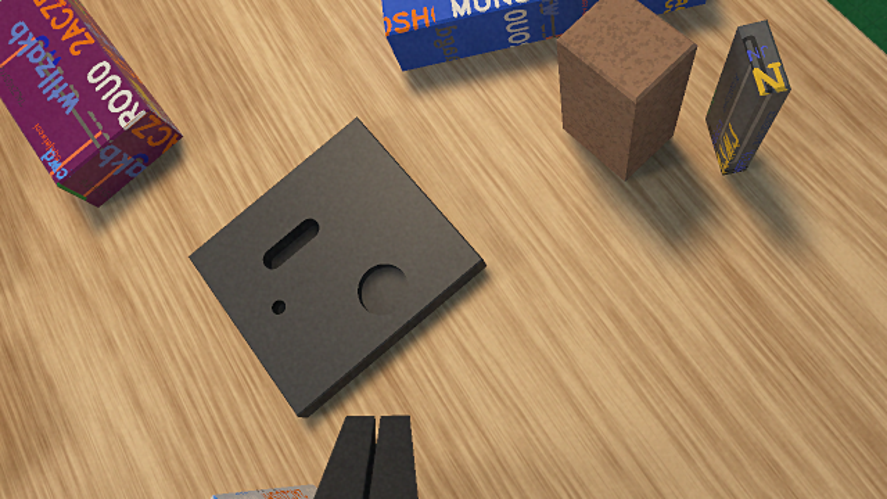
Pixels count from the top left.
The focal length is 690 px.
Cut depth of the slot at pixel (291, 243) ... 0.6 cm
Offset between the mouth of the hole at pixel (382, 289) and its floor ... 0.4 cm
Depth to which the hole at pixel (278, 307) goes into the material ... 0.5 cm
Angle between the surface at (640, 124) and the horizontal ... 90 deg
